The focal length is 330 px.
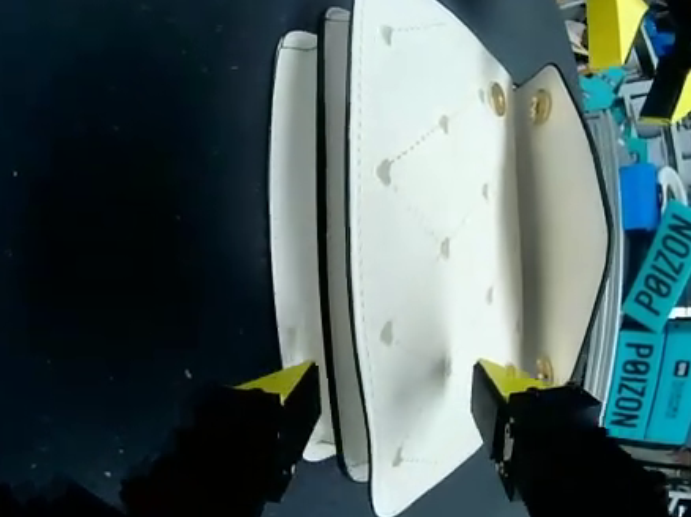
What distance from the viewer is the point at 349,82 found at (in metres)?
0.091

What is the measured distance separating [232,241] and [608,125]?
3.447 ft

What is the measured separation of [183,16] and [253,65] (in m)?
0.041

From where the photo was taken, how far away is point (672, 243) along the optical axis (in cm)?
54.9

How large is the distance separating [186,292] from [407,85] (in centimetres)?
10.9

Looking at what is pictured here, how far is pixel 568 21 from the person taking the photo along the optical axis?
7.222 feet

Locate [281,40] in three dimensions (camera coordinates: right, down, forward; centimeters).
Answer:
(-3.3, -9.9, 12.9)

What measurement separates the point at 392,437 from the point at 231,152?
122 millimetres

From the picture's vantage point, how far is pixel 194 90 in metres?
0.110

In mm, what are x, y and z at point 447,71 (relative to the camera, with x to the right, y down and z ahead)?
(40, -78, 118)

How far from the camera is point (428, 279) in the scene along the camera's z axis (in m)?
0.116

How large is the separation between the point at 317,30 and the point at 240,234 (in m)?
0.107

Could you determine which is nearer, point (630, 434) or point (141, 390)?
point (141, 390)

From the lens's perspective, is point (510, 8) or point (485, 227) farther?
point (510, 8)

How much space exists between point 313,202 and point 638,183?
0.968 m

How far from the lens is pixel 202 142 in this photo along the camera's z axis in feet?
0.377

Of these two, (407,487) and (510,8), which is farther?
(510,8)

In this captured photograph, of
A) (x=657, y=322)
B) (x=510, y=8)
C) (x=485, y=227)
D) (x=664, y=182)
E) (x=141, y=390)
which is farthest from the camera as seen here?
(x=664, y=182)

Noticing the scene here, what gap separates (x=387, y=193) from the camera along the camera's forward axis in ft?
0.335

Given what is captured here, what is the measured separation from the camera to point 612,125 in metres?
0.695

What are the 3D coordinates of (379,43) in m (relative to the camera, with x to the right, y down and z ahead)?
(0.009, -0.072, 0.095)

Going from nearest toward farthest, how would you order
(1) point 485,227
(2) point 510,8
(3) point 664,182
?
(1) point 485,227
(2) point 510,8
(3) point 664,182

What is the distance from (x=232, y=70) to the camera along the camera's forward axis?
0.118 meters
